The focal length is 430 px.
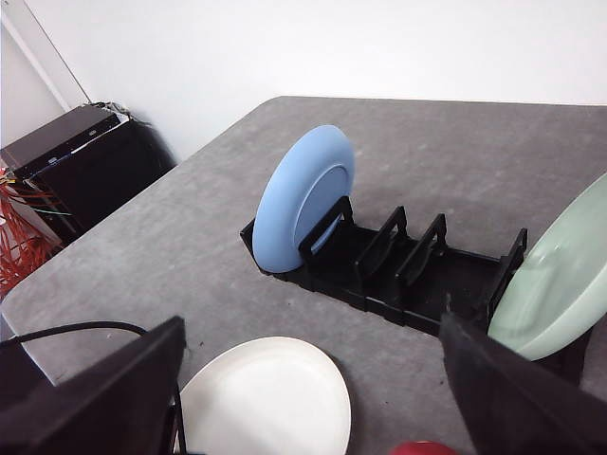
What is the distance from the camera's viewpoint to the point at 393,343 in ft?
1.530

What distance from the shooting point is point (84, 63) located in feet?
5.742

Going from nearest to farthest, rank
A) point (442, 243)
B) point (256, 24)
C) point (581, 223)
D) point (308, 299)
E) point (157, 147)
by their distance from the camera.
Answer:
point (581, 223)
point (442, 243)
point (308, 299)
point (256, 24)
point (157, 147)

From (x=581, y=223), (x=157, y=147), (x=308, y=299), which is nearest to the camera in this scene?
(x=581, y=223)

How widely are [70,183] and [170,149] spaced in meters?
0.391

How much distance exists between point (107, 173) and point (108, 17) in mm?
586

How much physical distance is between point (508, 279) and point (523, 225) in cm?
12.7

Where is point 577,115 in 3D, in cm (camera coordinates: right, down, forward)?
(40.6, -17.0, 66.0)

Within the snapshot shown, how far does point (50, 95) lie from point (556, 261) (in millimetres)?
2354

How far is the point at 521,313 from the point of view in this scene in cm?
41.8

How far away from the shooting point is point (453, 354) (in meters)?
0.113

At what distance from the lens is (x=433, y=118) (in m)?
0.793

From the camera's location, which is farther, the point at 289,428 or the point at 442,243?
the point at 442,243

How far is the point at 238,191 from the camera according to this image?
82.0 cm

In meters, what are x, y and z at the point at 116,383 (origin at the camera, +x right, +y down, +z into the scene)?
(-0.039, 0.032, 0.087)

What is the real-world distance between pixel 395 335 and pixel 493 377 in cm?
39.3

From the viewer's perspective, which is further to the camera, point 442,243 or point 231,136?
point 231,136

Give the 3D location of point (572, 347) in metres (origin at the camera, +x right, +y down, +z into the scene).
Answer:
(0.206, 0.096, 0.341)

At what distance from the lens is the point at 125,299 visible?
0.675 meters

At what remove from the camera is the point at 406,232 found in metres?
0.550

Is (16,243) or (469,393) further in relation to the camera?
(16,243)

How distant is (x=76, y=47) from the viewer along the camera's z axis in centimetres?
169.9

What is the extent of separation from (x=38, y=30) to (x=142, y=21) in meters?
0.887
